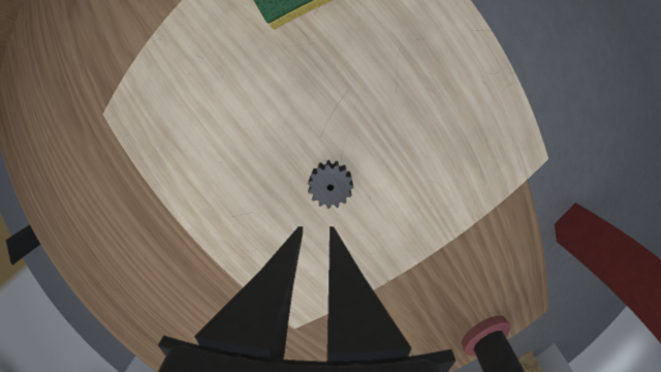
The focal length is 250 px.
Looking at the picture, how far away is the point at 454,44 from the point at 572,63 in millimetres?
1206

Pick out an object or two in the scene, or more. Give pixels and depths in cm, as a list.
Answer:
- gear (333, 178): 20.9 cm

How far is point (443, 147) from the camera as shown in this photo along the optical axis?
0.710 ft

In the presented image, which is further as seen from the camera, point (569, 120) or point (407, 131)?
point (569, 120)

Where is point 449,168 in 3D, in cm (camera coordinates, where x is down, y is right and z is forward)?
(-1.7, 11.8, 22.3)

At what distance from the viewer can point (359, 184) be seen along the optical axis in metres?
0.231

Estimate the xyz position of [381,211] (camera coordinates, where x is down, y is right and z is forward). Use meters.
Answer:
(0.025, 0.051, 0.239)

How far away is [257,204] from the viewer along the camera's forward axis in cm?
24.0

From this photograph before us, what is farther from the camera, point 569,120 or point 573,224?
point 573,224

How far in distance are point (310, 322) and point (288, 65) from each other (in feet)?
1.013

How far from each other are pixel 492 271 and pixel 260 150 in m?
0.321

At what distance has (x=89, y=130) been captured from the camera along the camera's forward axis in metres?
0.216

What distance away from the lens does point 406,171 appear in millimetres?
225

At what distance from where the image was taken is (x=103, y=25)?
6.70 inches

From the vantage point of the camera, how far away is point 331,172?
20.7cm

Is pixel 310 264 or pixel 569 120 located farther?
pixel 569 120

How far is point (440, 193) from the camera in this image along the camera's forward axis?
232 millimetres

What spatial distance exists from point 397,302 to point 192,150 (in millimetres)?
298
